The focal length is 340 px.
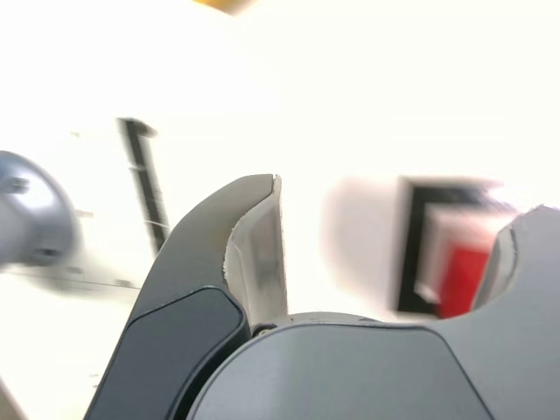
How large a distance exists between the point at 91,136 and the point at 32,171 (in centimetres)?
6.0

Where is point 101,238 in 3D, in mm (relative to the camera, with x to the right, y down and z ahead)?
(-151, 24, 290)

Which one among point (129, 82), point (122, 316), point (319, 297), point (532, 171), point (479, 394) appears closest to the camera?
point (479, 394)

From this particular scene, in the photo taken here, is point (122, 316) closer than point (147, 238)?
No

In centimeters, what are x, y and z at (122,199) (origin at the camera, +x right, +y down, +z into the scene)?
(-12.1, -0.9, 26.6)

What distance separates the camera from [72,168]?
0.867ft

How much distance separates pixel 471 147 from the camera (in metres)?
0.190

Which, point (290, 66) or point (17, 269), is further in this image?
point (17, 269)

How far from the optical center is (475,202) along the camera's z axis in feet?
0.665

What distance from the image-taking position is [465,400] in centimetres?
4.9

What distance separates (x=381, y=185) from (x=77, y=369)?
1.322 ft

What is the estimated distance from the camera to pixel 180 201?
0.253 m

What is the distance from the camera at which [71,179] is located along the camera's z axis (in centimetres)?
26.9

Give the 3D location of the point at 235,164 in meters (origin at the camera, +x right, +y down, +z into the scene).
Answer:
(-0.028, -0.031, 0.230)

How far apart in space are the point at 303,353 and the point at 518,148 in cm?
18.9

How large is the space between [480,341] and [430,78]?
0.530 ft

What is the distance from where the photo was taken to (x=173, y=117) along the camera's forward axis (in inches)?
8.87

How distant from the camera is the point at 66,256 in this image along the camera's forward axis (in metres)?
0.296

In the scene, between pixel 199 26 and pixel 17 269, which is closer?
pixel 199 26

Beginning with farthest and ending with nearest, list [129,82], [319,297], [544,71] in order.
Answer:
[319,297] > [129,82] > [544,71]

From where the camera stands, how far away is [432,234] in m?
0.218

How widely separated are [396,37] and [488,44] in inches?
1.74

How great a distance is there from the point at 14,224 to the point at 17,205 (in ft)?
0.049
